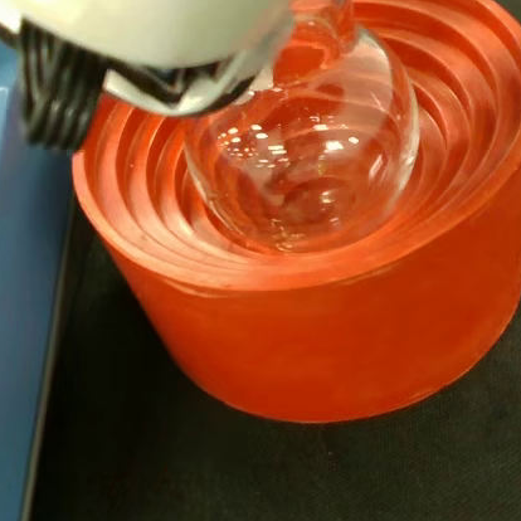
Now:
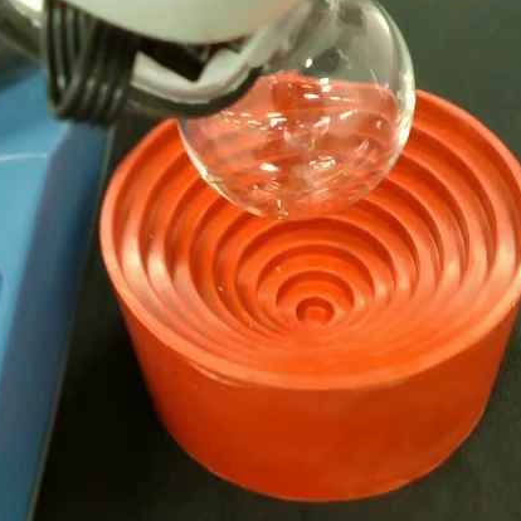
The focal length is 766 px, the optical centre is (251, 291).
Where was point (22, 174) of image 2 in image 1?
out of view
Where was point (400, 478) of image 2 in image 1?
[426, 385]
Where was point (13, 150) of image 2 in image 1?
out of view
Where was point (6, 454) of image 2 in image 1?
out of view
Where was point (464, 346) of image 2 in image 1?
[459, 217]
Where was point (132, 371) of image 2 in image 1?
[144, 314]
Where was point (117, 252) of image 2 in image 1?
[90, 179]
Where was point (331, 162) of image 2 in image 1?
moved
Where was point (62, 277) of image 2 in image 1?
[40, 214]
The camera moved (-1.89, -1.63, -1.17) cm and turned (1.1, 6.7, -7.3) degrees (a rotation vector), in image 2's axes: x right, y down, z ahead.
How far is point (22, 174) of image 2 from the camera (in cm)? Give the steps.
In image 1: out of view, so can't triangulate
Depth: about 15.7 cm
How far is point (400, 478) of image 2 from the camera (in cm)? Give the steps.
In image 1: (426, 385)
Lens distortion: small
Corrected for the turn = (426, 385) rotated by (-1.1, -6.7, 7.3) degrees = (320, 414)
Parallax in x = 320 - 400 = -80 px
Pixels from centre = 320 - 251 = 69 px
Depth = (focal length * move right - pixels from centre * move ahead) / parallax = (766 * (-1.89) - 69 * (-1.17)) / (-80) = (-1447.74 - (-80.73)) / (-80) = -1367.01 / (-80) = 17.1 cm
